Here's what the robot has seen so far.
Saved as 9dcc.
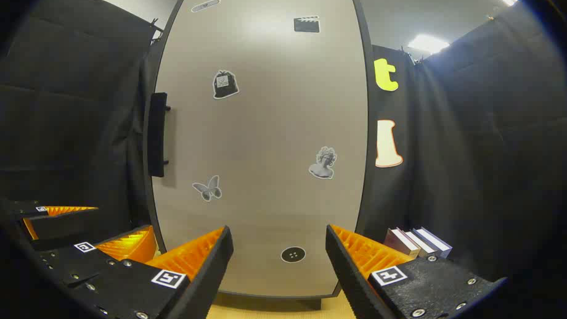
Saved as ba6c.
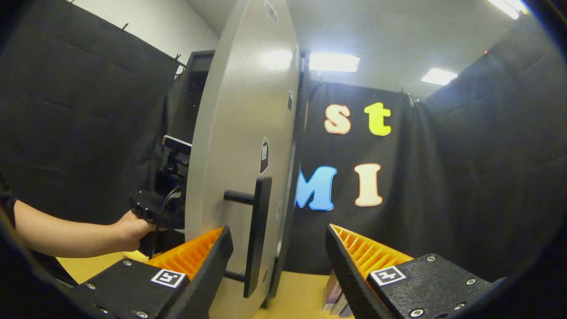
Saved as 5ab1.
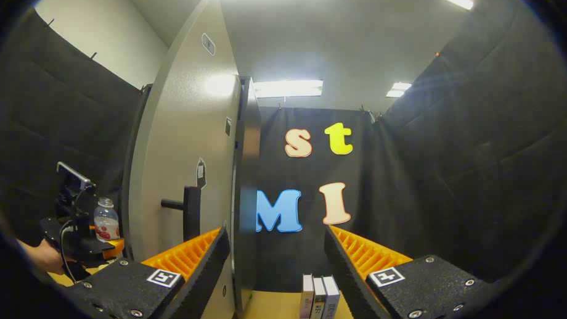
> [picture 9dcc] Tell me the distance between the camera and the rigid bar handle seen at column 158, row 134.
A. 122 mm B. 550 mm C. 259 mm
C. 259 mm
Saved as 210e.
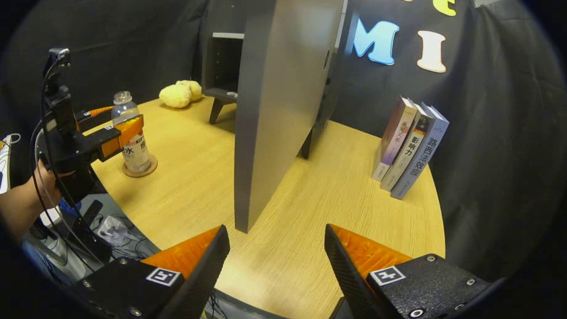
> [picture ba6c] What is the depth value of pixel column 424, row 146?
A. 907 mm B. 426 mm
A. 907 mm
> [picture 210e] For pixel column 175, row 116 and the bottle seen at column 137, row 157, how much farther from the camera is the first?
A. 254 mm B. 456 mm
A. 254 mm
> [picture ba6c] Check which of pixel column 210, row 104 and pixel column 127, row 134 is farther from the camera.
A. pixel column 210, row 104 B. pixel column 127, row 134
B. pixel column 127, row 134
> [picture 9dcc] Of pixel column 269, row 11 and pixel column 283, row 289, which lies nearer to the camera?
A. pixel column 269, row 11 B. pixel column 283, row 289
A. pixel column 269, row 11
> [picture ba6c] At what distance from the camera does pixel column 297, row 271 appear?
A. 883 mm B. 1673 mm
A. 883 mm
